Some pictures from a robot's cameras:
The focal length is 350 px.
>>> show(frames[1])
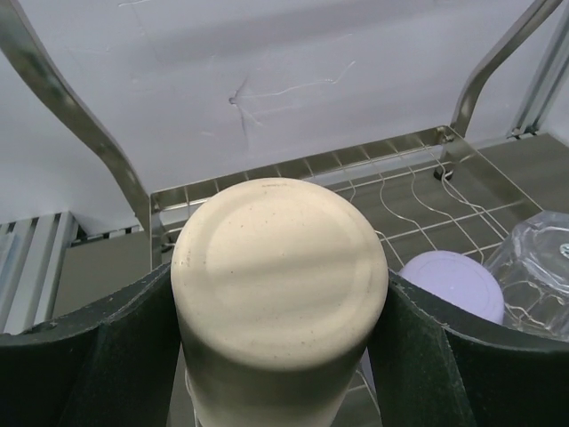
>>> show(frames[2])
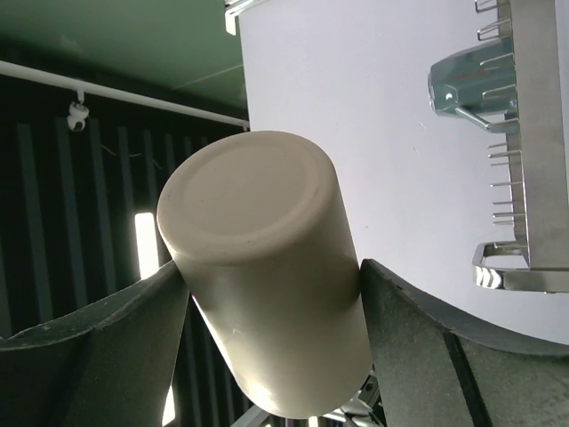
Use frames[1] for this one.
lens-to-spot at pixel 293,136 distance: 20 in.
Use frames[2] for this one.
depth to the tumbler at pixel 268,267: 4 in.
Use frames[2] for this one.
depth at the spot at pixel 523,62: 11 in.
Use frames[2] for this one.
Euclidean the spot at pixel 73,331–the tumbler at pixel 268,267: 2 in.
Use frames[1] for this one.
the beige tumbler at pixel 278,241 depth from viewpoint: 4 in.
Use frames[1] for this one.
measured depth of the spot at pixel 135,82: 15 in.
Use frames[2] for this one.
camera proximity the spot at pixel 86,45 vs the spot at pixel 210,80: The spot at pixel 86,45.
